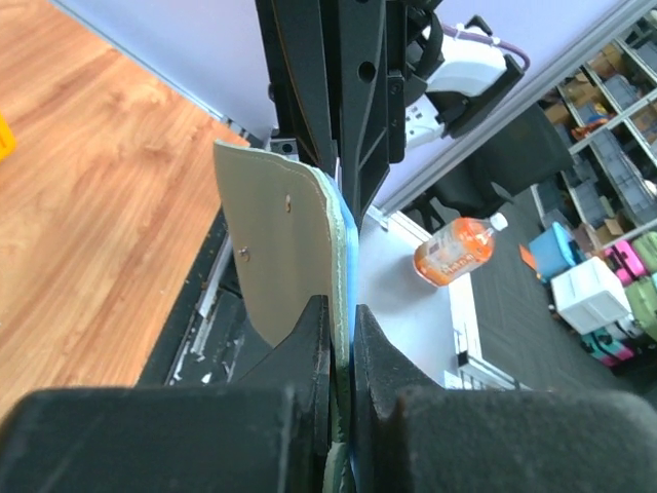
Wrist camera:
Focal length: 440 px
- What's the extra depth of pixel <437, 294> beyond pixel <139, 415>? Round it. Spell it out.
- thirty-six inches
